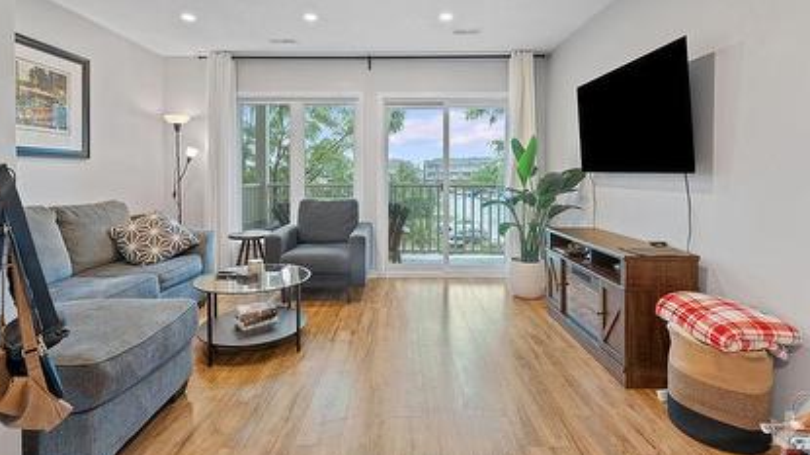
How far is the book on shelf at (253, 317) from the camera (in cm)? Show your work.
Edges: (234, 321), (278, 314)
Real size ≈ 31.3 cm
Apparent size = √((278 − 234)² + (321 − 314)²) = 45 px
Focal length ≈ 420 px
Distance from the camera = focal length × real size ÷ apparent size = 420 × 31.3 ÷ 45 = 292.1 cm
